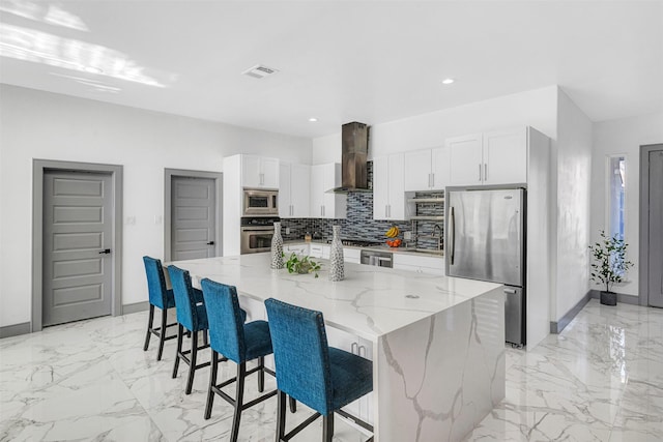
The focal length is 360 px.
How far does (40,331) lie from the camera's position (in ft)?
13.9

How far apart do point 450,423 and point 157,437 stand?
1.81m

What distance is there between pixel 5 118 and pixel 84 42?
1.84m

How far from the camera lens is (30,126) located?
13.7ft

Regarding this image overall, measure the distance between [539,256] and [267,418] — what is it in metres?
3.14

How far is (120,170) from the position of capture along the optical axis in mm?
4809

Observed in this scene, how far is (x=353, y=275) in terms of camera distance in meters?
2.91

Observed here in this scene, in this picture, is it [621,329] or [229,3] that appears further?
[621,329]

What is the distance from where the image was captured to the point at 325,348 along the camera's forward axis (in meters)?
1.63

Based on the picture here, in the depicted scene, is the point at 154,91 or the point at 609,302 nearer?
the point at 154,91

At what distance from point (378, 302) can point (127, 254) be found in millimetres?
4142

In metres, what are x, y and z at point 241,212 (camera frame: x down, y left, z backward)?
(-0.13, 1.39, -5.59)

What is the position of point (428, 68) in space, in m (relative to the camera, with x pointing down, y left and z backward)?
(-1.51, -0.96, -3.57)

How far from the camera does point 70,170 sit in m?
4.52

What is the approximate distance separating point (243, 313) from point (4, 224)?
320 cm

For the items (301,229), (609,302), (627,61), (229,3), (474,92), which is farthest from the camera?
(301,229)

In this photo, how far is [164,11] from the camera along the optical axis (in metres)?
2.58

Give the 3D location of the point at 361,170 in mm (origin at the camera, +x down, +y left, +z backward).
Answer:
(-833, -485, -5918)

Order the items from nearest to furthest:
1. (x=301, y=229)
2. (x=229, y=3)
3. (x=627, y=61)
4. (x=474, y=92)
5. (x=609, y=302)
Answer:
(x=229, y=3), (x=627, y=61), (x=474, y=92), (x=609, y=302), (x=301, y=229)

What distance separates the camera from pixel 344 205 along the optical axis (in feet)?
21.5

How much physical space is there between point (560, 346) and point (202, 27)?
4.54m

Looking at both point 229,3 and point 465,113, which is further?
point 465,113

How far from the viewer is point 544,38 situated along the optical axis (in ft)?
9.67
